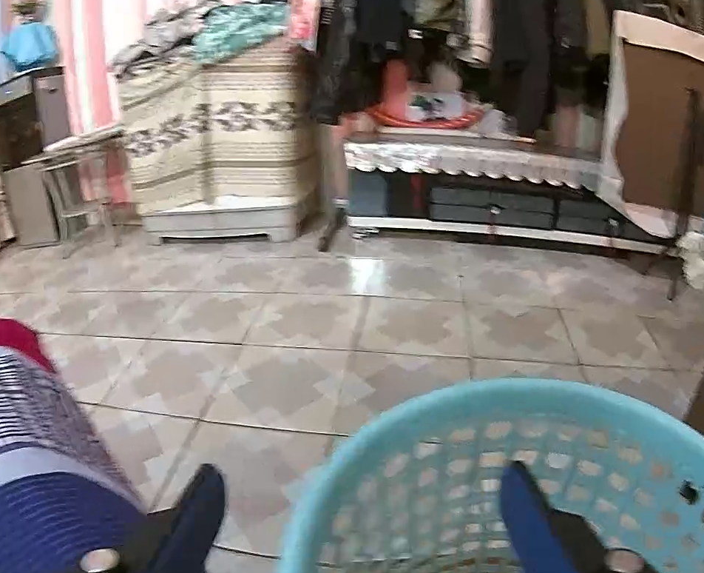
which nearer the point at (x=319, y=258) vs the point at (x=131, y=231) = point at (x=319, y=258)
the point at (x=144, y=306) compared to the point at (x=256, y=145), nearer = point at (x=144, y=306)
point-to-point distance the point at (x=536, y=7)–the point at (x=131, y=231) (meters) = 2.11
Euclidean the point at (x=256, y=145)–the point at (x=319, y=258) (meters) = 0.52
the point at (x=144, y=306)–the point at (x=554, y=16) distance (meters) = 1.76
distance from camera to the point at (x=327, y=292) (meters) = 1.48
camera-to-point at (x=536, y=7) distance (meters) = 1.30
